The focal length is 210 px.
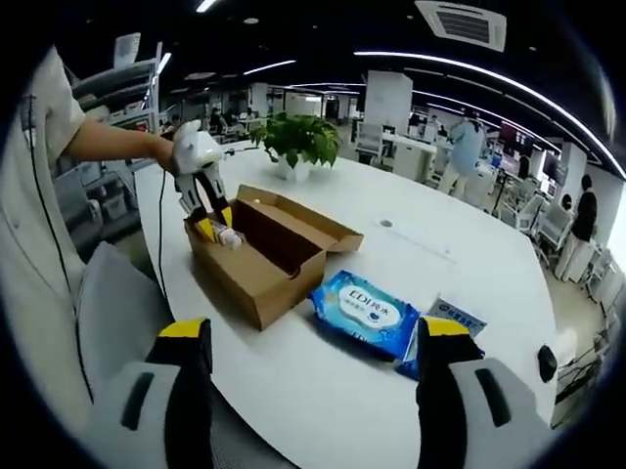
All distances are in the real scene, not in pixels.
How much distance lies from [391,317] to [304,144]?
2.199 feet

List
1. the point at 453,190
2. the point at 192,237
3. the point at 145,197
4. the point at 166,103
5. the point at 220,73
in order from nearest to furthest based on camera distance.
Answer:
the point at 192,237 < the point at 145,197 < the point at 453,190 < the point at 166,103 < the point at 220,73

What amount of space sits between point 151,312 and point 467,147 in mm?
2889

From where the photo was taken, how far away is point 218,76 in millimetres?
4638

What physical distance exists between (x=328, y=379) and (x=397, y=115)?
6046 mm

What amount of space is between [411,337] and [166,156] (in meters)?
0.497

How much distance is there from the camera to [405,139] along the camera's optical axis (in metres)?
3.154

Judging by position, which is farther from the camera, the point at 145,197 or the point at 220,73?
the point at 220,73

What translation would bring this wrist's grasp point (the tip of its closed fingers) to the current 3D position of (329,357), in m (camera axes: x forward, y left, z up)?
(0.145, -0.012, -0.138)

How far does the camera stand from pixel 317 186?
0.831 m

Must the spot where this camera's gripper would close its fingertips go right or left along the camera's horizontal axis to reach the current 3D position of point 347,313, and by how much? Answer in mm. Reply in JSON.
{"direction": "right", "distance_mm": 40}

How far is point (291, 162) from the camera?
720mm

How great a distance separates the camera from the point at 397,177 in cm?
104.6

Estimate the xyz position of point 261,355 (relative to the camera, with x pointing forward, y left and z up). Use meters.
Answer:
(0.266, 0.080, -0.190)

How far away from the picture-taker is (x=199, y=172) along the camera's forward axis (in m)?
0.311

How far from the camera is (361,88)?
5054 millimetres

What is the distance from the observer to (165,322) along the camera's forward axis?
0.931 feet

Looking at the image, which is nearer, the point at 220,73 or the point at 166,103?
the point at 166,103

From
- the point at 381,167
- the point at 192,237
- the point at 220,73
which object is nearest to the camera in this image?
the point at 192,237

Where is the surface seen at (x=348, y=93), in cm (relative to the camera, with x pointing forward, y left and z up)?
(529.5, -107.4, 426.0)

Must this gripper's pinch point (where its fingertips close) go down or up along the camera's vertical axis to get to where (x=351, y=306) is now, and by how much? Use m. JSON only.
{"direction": "down", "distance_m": 0.064}

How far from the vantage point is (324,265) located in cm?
36.4

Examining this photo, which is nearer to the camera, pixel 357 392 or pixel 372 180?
pixel 357 392

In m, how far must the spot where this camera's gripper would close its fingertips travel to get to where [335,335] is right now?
0.213

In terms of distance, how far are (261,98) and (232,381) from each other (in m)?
7.224

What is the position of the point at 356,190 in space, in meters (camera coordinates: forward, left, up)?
(0.825, -0.175, 0.168)

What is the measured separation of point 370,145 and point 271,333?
341.0cm
